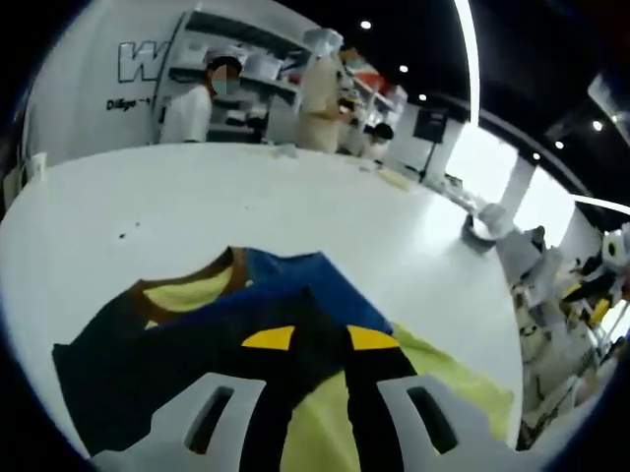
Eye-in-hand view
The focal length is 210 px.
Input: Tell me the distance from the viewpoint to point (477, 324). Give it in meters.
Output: The camera is 0.134 meters from point (477, 324).
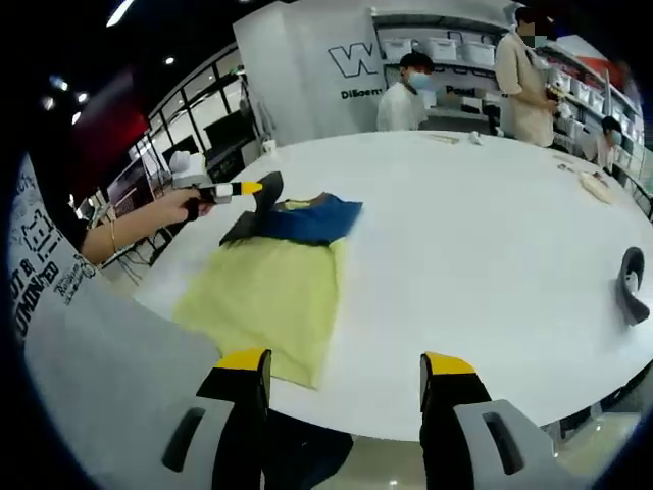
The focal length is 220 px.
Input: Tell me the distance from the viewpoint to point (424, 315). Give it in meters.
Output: The camera is 0.269 meters from point (424, 315).
